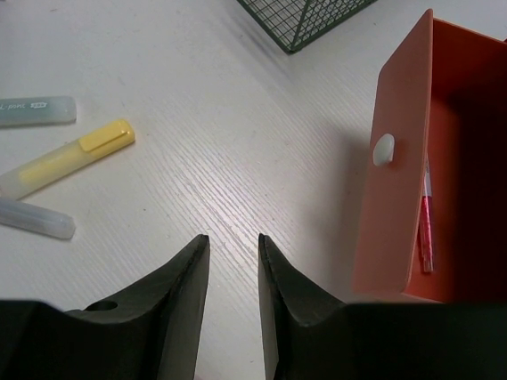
**Where is the red-and-white pen left-right relative to the gripper fingers, and how far?**
5 inches to the right

**What left-right shift would put the TCP in line with the green highlighter at column 35, row 110?**
7 inches to the left

**Estimate how much forward motion is left before the fingertips draw even with the green highlighter at column 35, row 110.**
7 inches

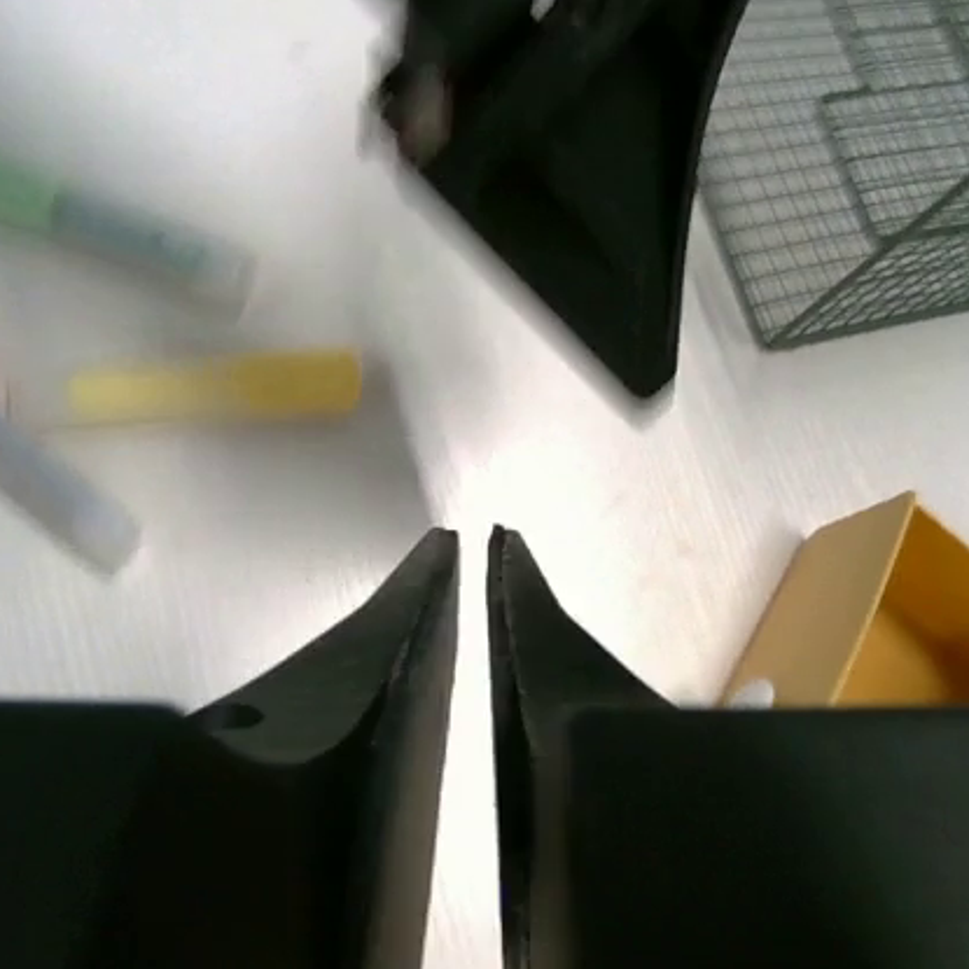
**Where is the box at column 918, row 594 left-right relative to the gripper fingers, and how far?**
7 inches to the right

**Estimate how much forward motion is left before the fingertips draw even with the box at column 918, row 594.**
4 inches

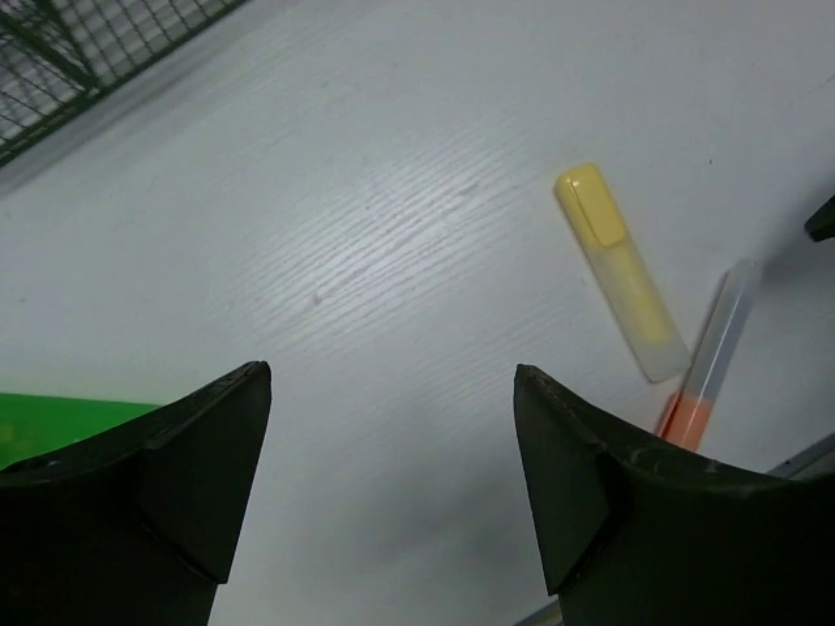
**Where is the yellow translucent marker-like stick at column 587, row 201 left-right relative to the gripper fingers, and how far?**
4 inches to the right

**Estimate how much forward motion is left before the fingertips draw even with the yellow translucent marker-like stick at column 587, row 201.**
5 inches

